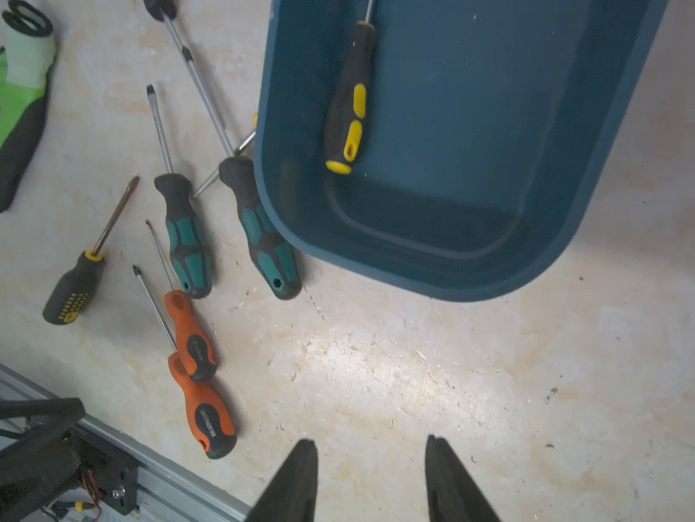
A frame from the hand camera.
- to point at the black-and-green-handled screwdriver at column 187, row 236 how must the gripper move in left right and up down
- Translate 6.2 inches left and 0.2 inches up.
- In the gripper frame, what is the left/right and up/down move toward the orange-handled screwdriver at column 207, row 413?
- Go 5.8 inches left and 5.1 inches down.
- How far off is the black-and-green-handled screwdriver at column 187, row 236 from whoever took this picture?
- Somewhere near 9.7 inches.
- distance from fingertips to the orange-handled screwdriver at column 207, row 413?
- About 9.0 inches.
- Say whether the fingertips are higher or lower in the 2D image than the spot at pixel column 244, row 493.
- The fingertips are higher in the 2D image.
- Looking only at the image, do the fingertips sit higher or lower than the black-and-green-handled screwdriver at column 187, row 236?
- The fingertips are lower in the image.
